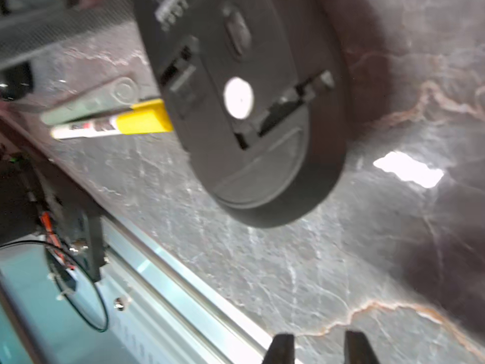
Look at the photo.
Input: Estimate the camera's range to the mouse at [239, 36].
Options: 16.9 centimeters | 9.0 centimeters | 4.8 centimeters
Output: 9.0 centimeters
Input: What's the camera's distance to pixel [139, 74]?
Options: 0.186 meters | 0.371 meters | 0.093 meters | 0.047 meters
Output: 0.186 meters
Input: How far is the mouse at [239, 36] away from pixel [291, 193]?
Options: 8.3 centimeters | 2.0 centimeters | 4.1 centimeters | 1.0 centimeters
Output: 4.1 centimeters
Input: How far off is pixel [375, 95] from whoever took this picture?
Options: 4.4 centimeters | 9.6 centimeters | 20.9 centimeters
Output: 9.6 centimeters
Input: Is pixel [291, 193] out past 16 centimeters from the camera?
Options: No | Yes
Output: No
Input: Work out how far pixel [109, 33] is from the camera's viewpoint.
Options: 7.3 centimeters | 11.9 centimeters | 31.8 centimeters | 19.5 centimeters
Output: 19.5 centimeters
